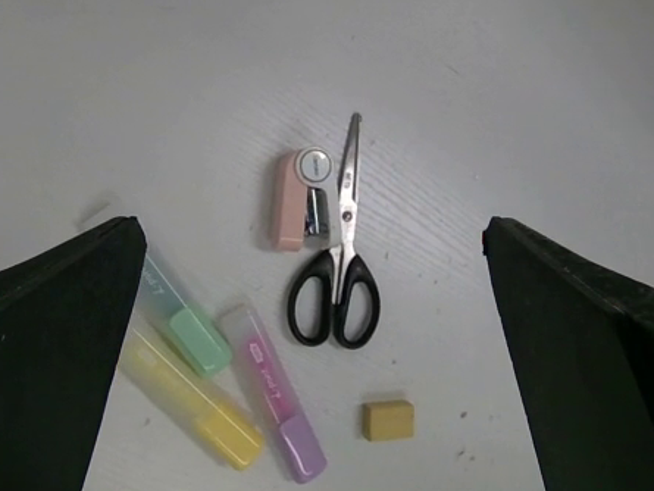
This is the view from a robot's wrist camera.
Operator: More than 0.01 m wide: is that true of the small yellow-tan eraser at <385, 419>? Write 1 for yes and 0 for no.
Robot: 1
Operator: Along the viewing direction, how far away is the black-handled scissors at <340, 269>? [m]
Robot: Close to 0.38 m.
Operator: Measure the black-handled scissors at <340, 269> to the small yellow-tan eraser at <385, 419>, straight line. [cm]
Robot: 10 cm or so.
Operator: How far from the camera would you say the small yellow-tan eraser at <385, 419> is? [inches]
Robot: Depth: 15 in.
